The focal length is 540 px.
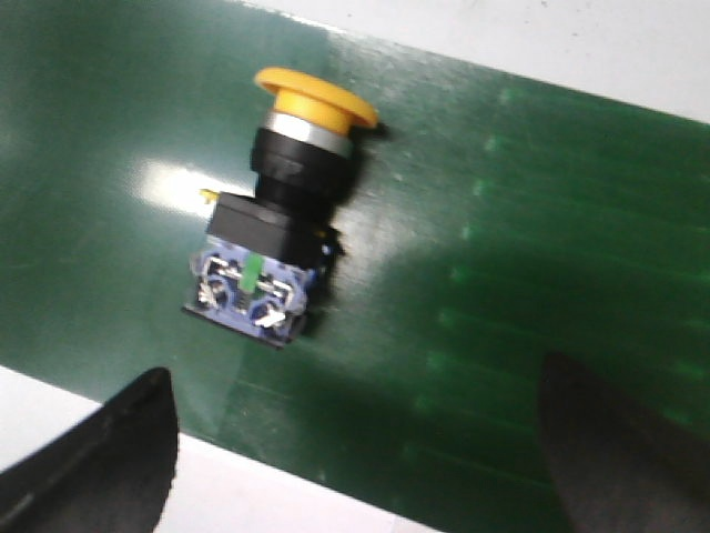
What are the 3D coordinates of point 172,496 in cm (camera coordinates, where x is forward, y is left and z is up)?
(18.4, 6.3, -8.1)

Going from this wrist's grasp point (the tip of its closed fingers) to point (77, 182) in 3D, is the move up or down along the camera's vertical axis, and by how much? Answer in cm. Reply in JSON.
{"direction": "up", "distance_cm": 5.6}

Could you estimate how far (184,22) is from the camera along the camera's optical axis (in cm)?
18.1

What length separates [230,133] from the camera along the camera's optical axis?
179 mm

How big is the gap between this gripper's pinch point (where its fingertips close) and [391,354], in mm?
59

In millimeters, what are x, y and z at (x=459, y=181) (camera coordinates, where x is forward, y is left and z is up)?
(173, -32, 23)

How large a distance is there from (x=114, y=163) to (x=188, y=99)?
3.3 centimetres

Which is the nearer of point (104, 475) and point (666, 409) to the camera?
point (104, 475)

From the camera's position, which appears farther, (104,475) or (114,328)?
(114,328)

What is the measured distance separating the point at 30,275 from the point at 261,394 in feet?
0.294

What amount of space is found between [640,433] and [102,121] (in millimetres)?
178

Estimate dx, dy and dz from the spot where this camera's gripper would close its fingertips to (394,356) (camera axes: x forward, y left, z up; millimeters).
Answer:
(58, -11, -1)

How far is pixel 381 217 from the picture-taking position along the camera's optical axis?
0.175 m

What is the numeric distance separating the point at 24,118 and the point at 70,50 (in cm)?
2.8

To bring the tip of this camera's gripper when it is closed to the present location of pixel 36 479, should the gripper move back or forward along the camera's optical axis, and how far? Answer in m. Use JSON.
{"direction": "back", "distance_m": 0.042}

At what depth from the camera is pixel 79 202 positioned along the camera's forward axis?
18.5 centimetres

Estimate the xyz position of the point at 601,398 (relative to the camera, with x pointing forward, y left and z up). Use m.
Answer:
(0.094, -0.042, -0.025)

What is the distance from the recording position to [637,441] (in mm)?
82

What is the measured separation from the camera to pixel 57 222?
18.6cm

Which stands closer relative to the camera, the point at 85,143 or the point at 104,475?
the point at 104,475

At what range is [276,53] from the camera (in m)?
0.179

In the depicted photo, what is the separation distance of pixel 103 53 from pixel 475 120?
0.410 feet

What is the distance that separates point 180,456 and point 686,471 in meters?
0.157

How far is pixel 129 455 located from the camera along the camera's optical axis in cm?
9.3

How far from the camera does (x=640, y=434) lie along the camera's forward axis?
8.3cm
